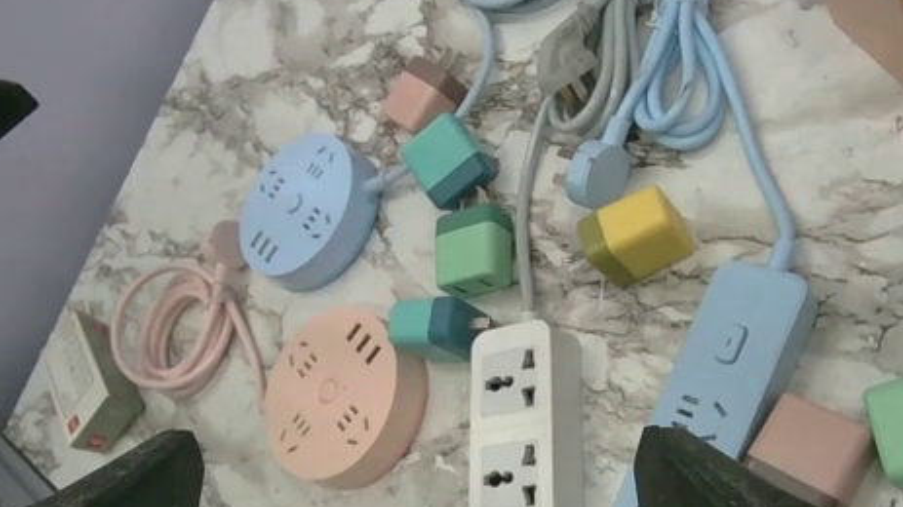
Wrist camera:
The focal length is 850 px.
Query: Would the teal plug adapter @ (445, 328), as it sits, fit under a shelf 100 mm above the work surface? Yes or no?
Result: Yes
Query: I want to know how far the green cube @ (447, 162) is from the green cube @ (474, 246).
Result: 62 mm
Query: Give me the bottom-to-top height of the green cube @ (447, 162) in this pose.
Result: 39 mm
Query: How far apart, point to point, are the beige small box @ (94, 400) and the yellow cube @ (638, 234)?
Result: 450 mm
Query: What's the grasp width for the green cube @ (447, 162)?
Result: 41 mm
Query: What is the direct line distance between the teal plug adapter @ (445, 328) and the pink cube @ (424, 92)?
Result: 177 mm
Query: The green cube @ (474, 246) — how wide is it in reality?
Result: 46 mm
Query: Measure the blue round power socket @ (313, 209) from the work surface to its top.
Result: 30 mm
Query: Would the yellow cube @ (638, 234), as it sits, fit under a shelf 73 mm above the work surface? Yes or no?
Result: Yes
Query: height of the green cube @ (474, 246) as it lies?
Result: 27 mm
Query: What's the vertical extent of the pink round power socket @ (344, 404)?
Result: 30 mm
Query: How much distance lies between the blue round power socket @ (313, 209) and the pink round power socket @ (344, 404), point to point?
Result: 149 mm
